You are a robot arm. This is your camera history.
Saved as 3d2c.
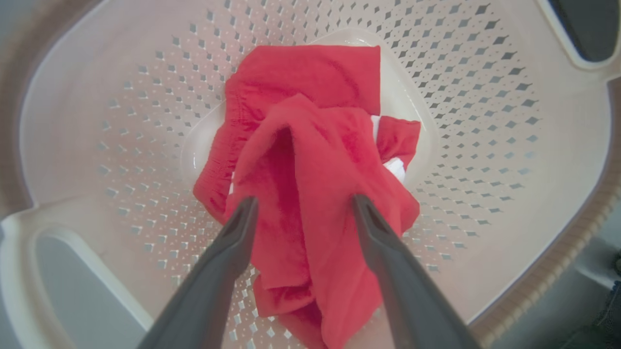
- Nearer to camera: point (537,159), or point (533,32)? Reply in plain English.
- That would be point (533,32).
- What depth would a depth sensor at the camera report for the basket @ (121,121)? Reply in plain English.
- The camera is 14.3 cm from the basket @ (121,121).
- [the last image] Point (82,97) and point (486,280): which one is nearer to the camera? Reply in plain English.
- That's point (82,97).
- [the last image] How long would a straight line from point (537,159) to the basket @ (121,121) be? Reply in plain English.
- It comes to 27.5 cm.
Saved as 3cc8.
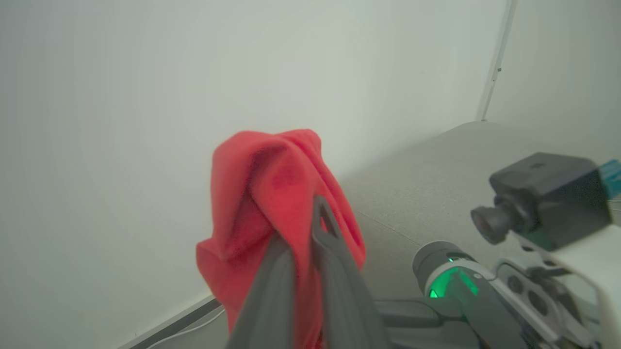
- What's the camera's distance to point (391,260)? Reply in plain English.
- It's 49.3 cm away.
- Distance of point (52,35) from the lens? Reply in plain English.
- Point (52,35) sits about 29.7 cm away.
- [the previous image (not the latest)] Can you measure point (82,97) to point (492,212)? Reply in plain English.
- Somewhere around 26.0 cm.
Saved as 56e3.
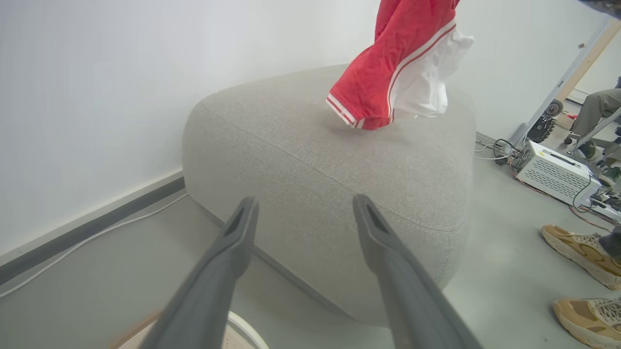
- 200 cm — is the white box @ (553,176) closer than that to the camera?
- yes
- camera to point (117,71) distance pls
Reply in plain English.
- 41.1 cm from the camera.
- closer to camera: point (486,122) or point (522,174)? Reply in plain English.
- Should be point (522,174).
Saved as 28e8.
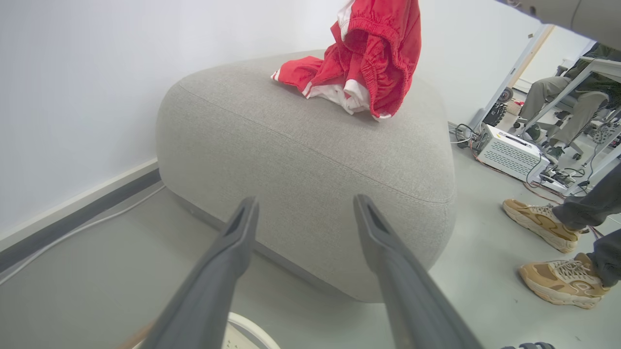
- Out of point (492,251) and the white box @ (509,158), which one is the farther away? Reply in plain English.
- The white box @ (509,158) is the more distant one.
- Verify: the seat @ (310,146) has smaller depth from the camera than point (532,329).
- yes
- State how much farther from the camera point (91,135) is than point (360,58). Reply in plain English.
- It's 10.1 cm farther away.
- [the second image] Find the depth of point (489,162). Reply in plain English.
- Roughly 68.6 cm from the viewpoint.
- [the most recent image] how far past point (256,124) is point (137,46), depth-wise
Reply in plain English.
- Roughly 7.3 cm.
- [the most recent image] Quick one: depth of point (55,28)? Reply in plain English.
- Roughly 31.0 cm from the viewpoint.
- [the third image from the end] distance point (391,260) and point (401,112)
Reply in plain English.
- Looks like 62.9 cm.
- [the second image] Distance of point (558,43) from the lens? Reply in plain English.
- Around 111.8 cm.
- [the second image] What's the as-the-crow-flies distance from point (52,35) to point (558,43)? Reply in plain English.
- roughly 185.9 cm
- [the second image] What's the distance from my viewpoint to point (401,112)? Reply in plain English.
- Somewhere near 92.9 cm.
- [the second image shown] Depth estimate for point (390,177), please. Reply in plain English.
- About 66.0 cm from the camera.
